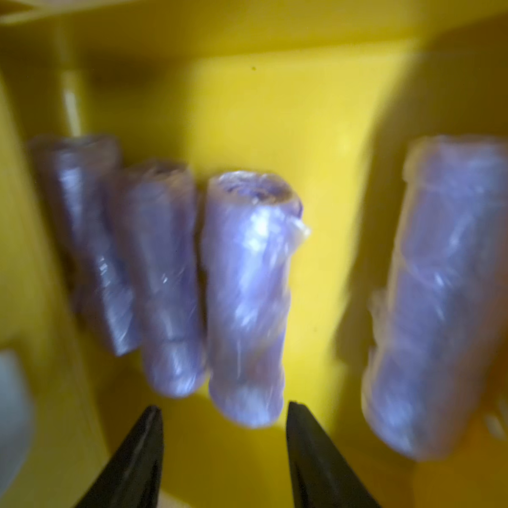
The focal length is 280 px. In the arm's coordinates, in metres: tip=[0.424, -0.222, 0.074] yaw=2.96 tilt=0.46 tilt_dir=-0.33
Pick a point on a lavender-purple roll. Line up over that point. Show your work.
Lavender-purple roll: pixel (487, 187)
Where the gripper would land: (239, 381)
Error right in the image ≈ 0.060 m
Error up in the image ≈ 0.070 m
Image right, in the arm's axes = (cos(yaw), sin(yaw)) = (cos(2.96), sin(2.96)) = (-0.984, 0.181)
Image up, in the arm's axes = (-sin(yaw), cos(yaw)) = (-0.181, -0.984)
Move = error right × image right + error up × image up = 0.060 × (-0.984, 0.181) + 0.070 × (-0.181, -0.984) = (-0.072, -0.058) m
Goal = tip + move = (0.424, -0.222) + (-0.072, -0.058) = (0.352, -0.280) m
Distance to move = √((-0.072)² + (-0.058)²) = 0.092 m
Lined up before moving (within 0.02 m)? 0.092 ≥ 0.02, so no
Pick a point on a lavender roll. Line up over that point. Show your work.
Lavender roll: pixel (253, 233)
Where the gripper would land: (239, 381)
Error right in the image ≈ 0.004 m
Error up in the image ≈ 0.057 m
Image right, in the arm's axes = (cos(yaw), sin(yaw)) = (cos(2.96), sin(2.96)) = (-0.984, 0.181)
Image up, in the arm's axes = (-sin(yaw), cos(yaw)) = (-0.181, -0.984)
Move = error right × image right + error up × image up = 0.004 × (-0.984, 0.181) + 0.057 × (-0.181, -0.984) = (-0.014, -0.055) m
Goal = tip + move = (0.424, -0.222) + (-0.014, -0.055) = (0.410, -0.277) m
Distance to move = √((-0.014)² + (-0.055)²) = 0.057 m
Lined up before moving (within 0.02 m)? 0.057 ≥ 0.02, so no
